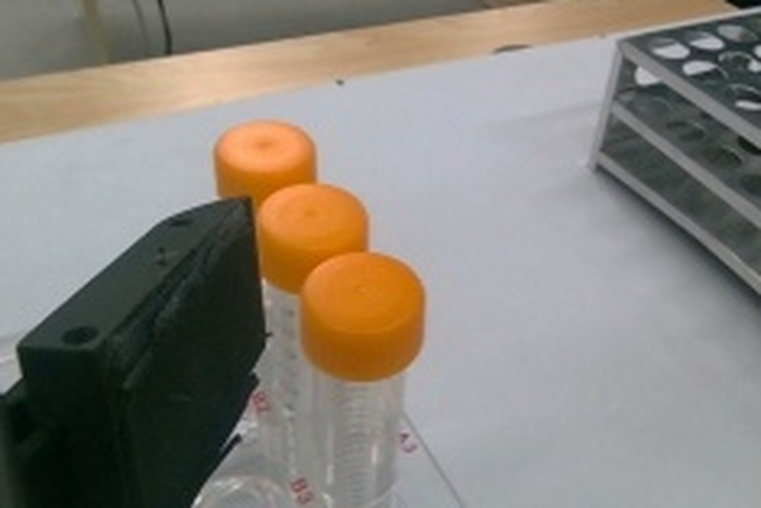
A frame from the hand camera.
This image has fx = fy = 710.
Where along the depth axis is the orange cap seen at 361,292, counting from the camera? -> Around 11.6 cm.
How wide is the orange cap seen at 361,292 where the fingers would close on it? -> Around 1.9 cm.
